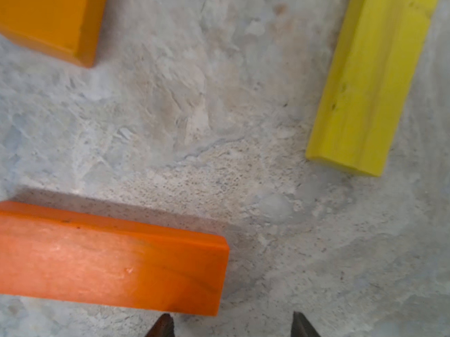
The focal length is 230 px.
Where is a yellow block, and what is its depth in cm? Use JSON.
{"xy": [393, 2], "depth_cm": 9.0}
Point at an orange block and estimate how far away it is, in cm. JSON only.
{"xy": [43, 253], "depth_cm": 8.2}
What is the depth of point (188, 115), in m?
0.10
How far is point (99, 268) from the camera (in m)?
0.09
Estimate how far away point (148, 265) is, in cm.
8.7
